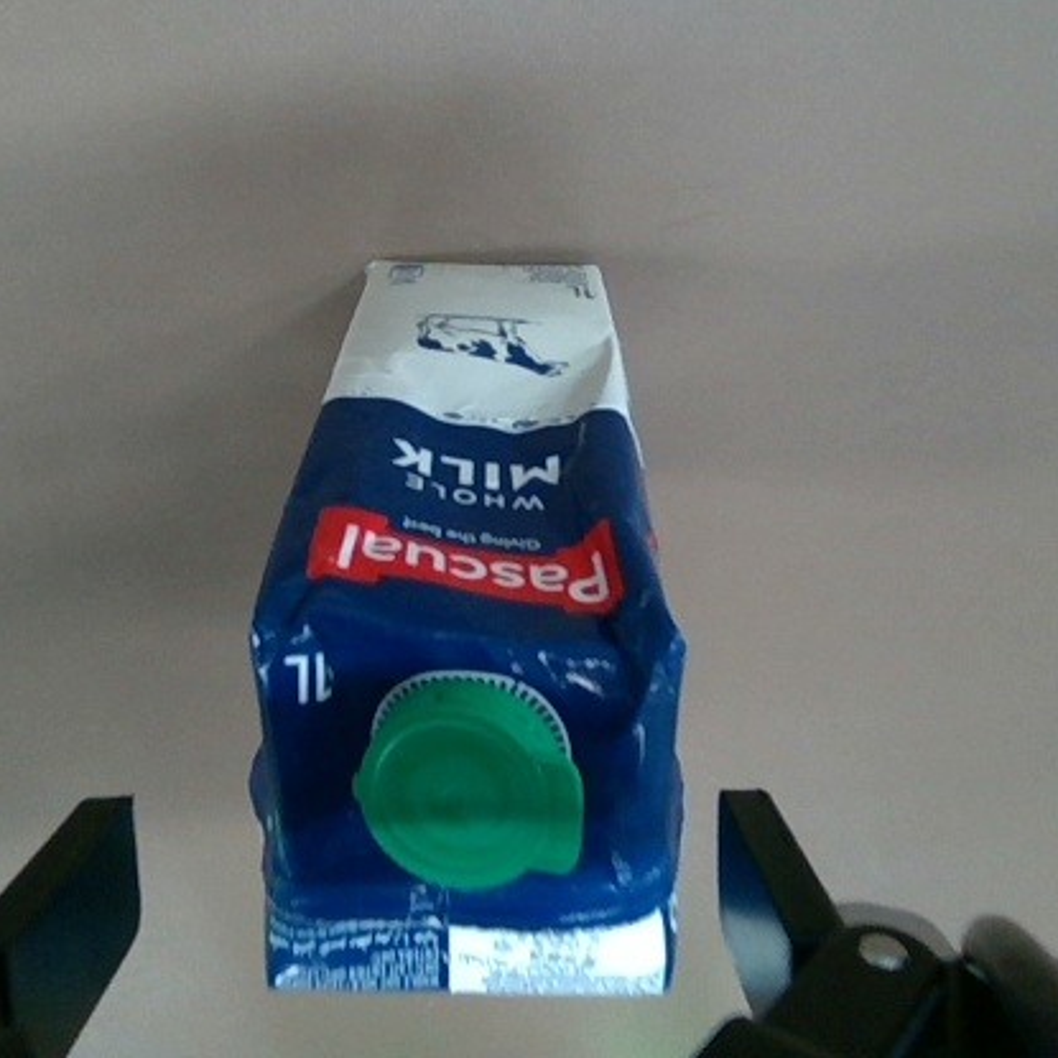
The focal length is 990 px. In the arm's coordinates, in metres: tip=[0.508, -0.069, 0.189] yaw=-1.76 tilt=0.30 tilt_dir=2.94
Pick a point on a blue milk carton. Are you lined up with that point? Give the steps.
Blue milk carton: pixel (472, 648)
Spot straight below the gripper: (427, 809)
Error right in the image ≈ 0.008 m
Error up in the image ≈ 0.028 m
Image right, in the arm's axes = (cos(yaw), sin(yaw)) = (cos(-1.76), sin(-1.76)) = (-0.188, -0.982)
Image up, in the arm's axes = (-sin(yaw), cos(yaw)) = (0.982, -0.188)
Move = error right × image right + error up × image up = 0.008 × (-0.188, -0.982) + 0.028 × (0.982, -0.188) = (0.026, -0.013) m
Target = tip + move = (0.508, -0.069) + (0.026, -0.013) = (0.534, -0.082) m
Distance to move = √(0.026² + (-0.013)²) = 0.029 m
Lined up (within 0.02 m)? 0.029 ≥ 0.02, so no
